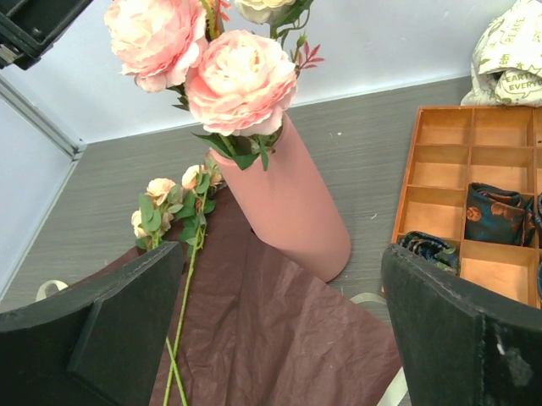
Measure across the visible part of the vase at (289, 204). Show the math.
Actual span ≈ 10.4 cm
Edges: (251, 225), (326, 186)
Apparent span = √((326 - 251)² + (225 - 186)²) = 85 px
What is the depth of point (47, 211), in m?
0.901
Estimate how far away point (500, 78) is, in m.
0.543
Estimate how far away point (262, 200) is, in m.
0.395
